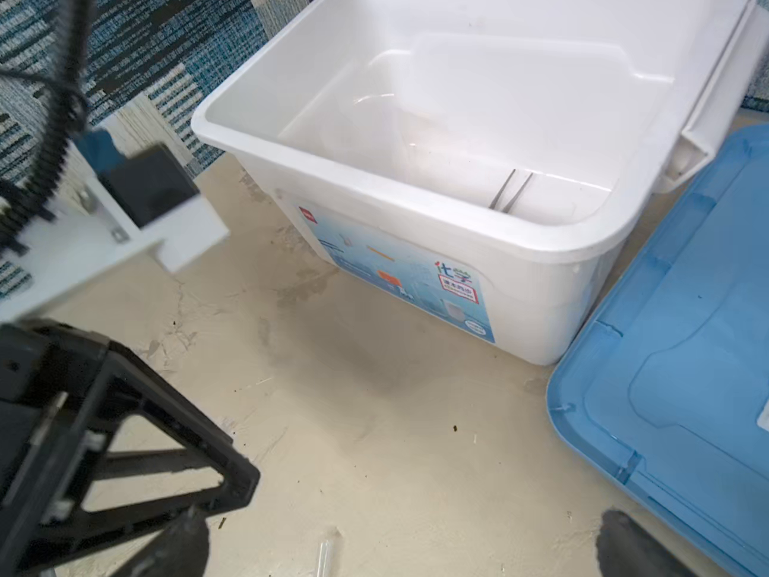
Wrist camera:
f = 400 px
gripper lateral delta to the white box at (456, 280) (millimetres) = right 38
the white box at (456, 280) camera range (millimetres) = 267
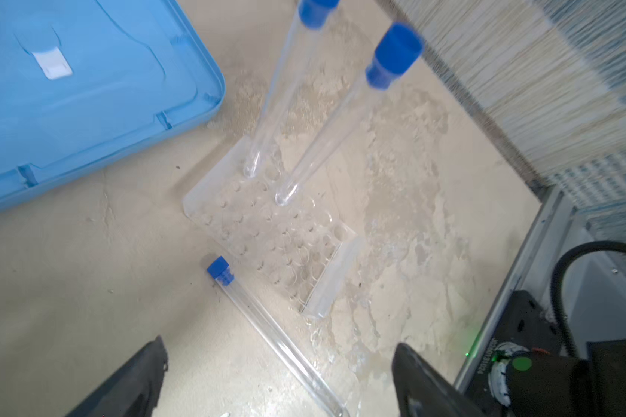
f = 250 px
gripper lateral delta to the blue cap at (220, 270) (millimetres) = left 45
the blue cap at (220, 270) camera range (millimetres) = 202
